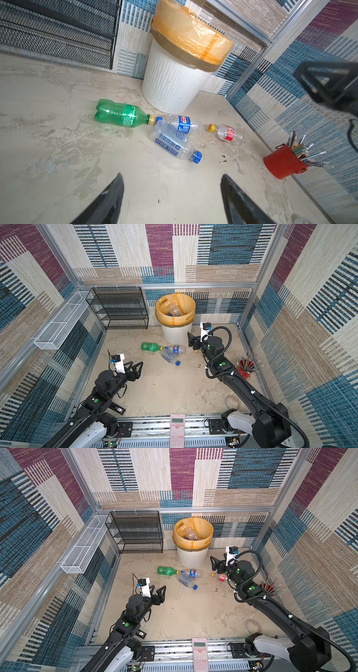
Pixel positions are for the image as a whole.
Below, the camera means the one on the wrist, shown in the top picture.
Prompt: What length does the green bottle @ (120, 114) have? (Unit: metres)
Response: 0.161

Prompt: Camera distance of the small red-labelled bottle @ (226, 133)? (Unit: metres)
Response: 0.490

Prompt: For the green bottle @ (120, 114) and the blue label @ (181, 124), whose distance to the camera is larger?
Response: blue label

